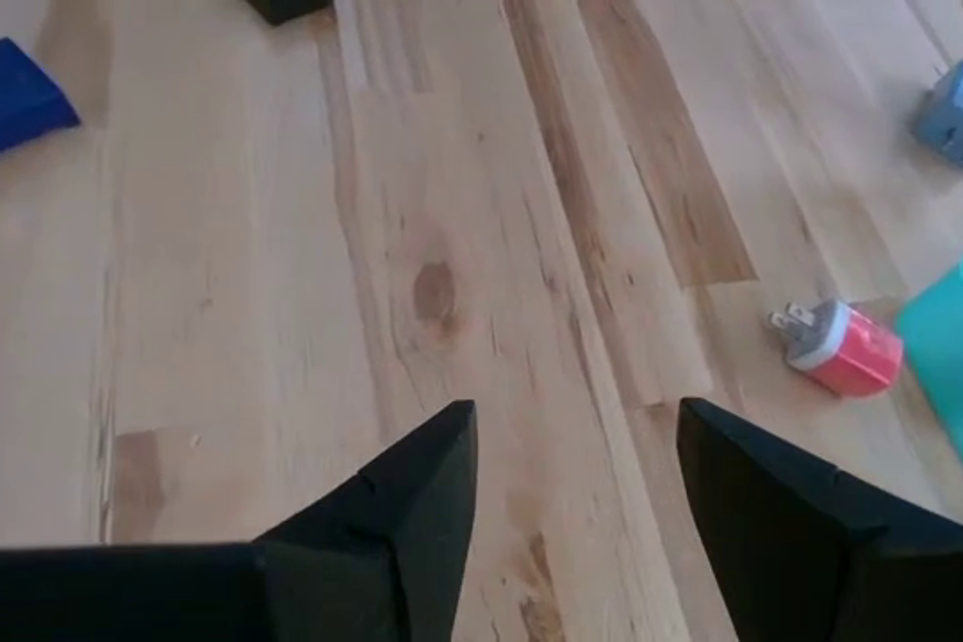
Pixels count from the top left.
- Could the gripper sweep through the whole right half of the photo and hit the pink plug?
A: no
B: yes
- B
- If the image is revealed gradually from the bottom up, which of the blue block at (x=9, y=104) or the pink plug appears last?
A: the pink plug
B: the blue block
- B
- To start with the leftmost of the two items in the image, which should the arm pick up, the pink plug or the blue block at (x=9, y=104)?
A: the pink plug
B: the blue block
- B
- Turn the image upside down: which of the blue block at (x=9, y=104) or the pink plug would now appear lower?
A: the blue block
B: the pink plug
- A
- Which thirds line would the blue block at (x=9, y=104) have to cross the centre of the frame to reach: right or left?
A: right
B: left
- A
